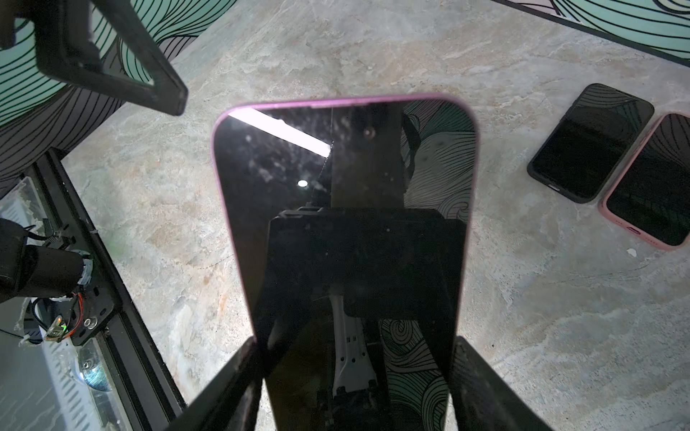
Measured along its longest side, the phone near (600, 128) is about 151 mm.
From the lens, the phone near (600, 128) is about 293 mm away.
